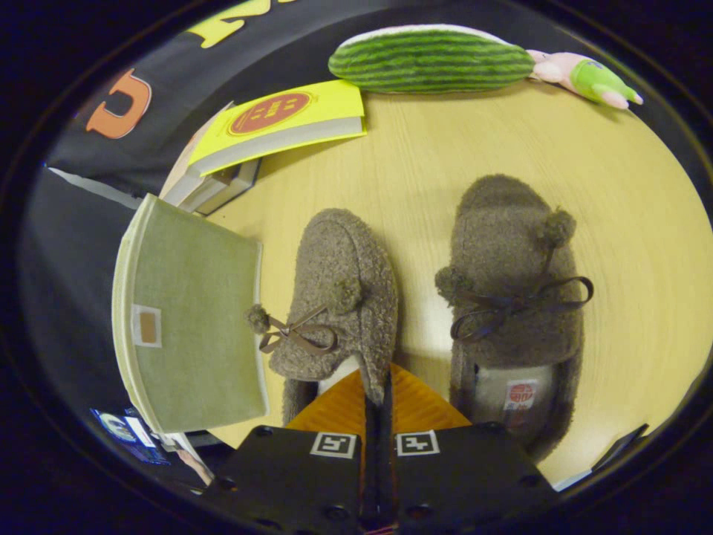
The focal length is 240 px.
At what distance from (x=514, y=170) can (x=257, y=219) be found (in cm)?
34.2

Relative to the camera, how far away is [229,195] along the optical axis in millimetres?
384

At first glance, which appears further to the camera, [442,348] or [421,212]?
[421,212]

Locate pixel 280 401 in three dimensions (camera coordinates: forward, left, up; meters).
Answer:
(0.241, 0.095, -0.182)

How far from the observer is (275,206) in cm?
33.1

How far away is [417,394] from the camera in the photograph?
103mm

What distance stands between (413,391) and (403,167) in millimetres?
244

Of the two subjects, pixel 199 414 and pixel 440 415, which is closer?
pixel 440 415

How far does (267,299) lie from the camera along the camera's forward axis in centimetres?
28.4

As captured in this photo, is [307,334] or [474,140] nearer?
[307,334]

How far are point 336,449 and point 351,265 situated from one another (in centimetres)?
11.1

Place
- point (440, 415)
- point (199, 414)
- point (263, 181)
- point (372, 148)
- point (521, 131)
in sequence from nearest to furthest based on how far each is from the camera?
point (440, 415), point (199, 414), point (521, 131), point (372, 148), point (263, 181)

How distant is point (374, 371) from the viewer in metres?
0.117

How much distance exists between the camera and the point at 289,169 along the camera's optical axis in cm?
34.8

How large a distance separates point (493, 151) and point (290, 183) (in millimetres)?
273

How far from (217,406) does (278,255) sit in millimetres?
220

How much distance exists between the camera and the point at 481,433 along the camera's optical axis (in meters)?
0.058

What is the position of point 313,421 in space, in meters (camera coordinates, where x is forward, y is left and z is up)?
(0.083, 0.020, -0.075)

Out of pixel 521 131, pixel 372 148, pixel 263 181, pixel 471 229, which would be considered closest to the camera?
pixel 471 229

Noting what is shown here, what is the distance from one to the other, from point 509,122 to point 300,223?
0.299m

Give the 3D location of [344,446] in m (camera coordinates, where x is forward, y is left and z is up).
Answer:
(0.060, 0.006, -0.068)

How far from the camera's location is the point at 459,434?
0.061 meters

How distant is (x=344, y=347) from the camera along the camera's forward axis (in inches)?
4.95
